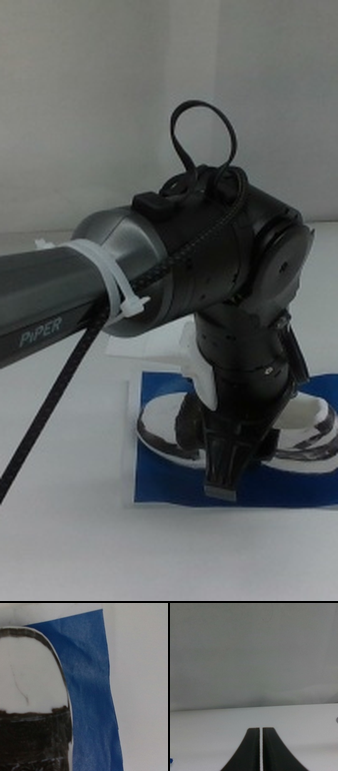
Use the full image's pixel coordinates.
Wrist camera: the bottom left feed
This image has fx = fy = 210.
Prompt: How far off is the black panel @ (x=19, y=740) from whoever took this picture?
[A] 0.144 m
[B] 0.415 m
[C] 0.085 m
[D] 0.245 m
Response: C

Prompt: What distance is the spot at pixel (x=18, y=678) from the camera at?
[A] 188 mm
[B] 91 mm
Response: B

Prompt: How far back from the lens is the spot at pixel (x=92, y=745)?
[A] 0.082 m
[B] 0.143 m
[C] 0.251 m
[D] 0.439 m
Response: B

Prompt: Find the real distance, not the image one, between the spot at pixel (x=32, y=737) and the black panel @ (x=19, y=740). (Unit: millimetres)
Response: 5 mm.

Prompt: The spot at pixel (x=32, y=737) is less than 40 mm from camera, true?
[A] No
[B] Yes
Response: A

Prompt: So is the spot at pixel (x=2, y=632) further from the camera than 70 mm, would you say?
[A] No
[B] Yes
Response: B

